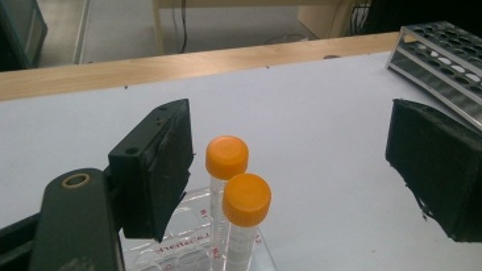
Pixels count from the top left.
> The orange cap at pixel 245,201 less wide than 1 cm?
No.
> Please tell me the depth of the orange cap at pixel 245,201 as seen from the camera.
That's 0.120 m.
